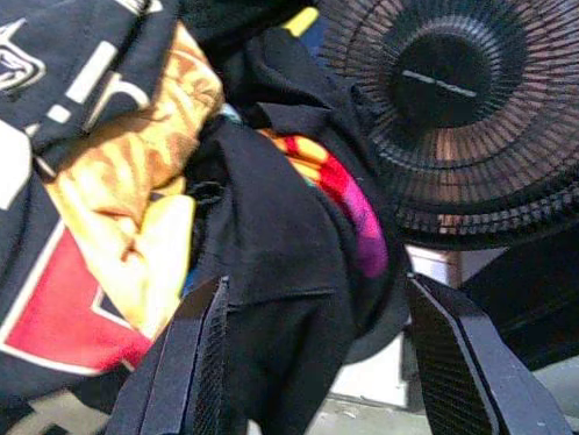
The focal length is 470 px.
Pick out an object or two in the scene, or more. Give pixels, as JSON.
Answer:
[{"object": "round black mesh fan", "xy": [488, 81]}]

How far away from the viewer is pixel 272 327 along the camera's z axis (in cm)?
23.4

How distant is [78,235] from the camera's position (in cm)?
16.8

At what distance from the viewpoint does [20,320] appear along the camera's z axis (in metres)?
0.139

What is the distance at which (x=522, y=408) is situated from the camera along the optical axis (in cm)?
7.1

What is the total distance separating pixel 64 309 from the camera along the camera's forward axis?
0.148 meters

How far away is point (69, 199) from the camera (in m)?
0.171

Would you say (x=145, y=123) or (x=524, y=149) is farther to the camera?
(x=524, y=149)

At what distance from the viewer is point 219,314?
0.096 m

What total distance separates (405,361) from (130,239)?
663 mm

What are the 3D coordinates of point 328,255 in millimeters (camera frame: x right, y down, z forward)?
(20, 20, 247)

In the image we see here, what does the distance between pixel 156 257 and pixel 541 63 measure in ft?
1.170

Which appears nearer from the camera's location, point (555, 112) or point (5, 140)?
point (5, 140)

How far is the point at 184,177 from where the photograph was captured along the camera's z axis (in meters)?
0.242

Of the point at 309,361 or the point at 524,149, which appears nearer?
the point at 309,361

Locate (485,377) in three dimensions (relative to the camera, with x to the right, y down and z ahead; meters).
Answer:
(0.031, 0.025, 0.075)

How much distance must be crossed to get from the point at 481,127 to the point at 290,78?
23.3cm

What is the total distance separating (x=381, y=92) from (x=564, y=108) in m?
0.151
